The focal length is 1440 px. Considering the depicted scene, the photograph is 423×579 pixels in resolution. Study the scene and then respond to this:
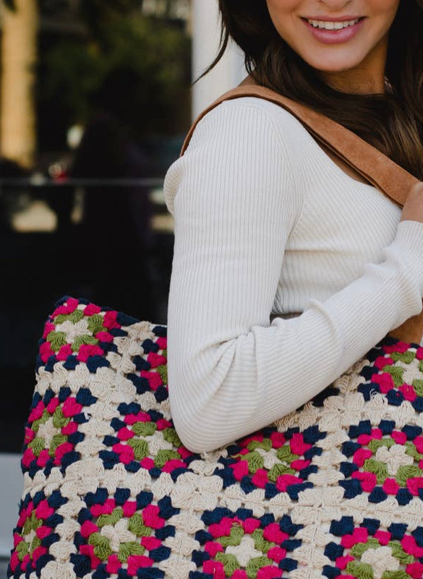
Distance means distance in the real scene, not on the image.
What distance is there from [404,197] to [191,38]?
343 centimetres

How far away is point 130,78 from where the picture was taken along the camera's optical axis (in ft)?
16.4

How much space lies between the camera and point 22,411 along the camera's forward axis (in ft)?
16.9

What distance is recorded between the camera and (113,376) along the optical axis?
1532 mm

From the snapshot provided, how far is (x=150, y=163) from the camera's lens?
493 centimetres

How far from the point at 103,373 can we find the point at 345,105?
41cm

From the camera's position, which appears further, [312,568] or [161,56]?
[161,56]

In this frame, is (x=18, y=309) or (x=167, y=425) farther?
(x=18, y=309)

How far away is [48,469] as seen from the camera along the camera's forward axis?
149 centimetres

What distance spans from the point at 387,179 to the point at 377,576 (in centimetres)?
46

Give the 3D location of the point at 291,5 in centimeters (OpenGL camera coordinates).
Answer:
(9, 32, -163)

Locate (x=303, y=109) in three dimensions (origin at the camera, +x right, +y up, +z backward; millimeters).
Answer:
(97, 189, -1530)

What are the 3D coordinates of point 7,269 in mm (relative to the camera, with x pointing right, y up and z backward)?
(-714, 69, -5116)

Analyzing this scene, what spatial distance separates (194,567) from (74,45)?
385 cm

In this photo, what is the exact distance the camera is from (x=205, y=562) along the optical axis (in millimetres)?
1366

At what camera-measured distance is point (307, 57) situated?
1.63 meters

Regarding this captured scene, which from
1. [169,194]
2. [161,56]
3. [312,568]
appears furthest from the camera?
[161,56]

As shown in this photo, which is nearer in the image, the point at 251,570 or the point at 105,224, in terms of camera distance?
the point at 251,570

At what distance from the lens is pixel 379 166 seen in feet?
5.14

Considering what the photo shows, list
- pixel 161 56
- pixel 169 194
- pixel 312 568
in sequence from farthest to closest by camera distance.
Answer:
1. pixel 161 56
2. pixel 169 194
3. pixel 312 568

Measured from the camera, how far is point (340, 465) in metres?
1.39

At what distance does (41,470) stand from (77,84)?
11.9ft

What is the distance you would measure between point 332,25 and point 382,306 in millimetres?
377
